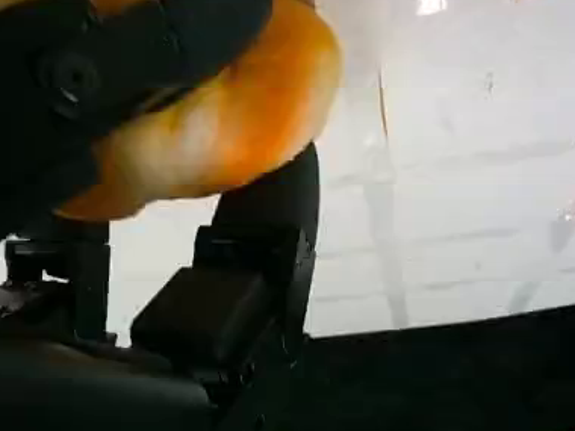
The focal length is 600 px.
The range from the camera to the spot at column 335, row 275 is 34.8 centimeters.
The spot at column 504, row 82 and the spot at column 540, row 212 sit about 11.5 centimeters from each other.
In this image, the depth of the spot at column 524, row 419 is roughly 66.0 centimeters.
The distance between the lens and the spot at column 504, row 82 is 19.0 centimeters.
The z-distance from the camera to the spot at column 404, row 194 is 25.8 centimeters.
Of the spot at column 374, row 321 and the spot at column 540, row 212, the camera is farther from the spot at column 374, row 321.
